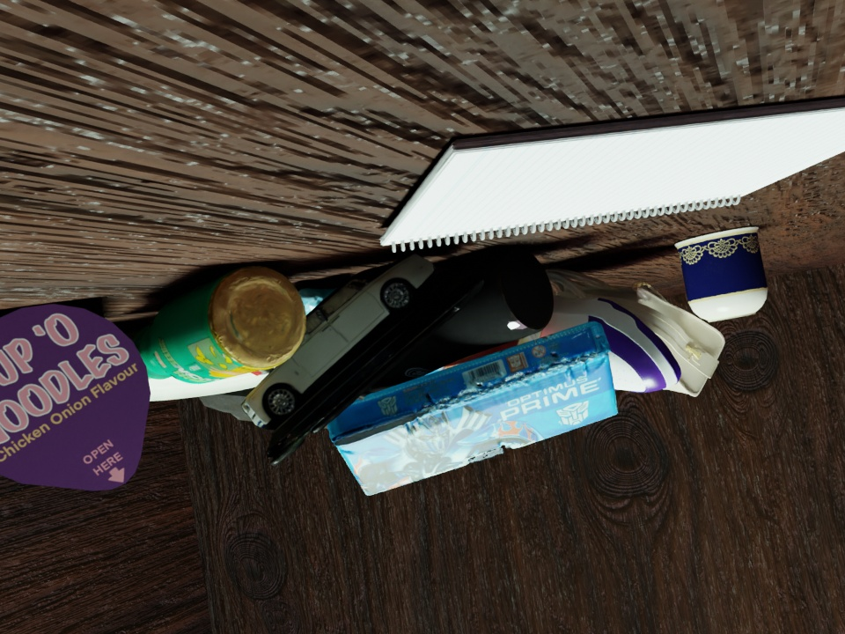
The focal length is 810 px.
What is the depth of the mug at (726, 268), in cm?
87.3
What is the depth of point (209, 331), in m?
0.557
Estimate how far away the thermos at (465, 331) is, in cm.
72.3
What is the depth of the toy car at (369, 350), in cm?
58.6
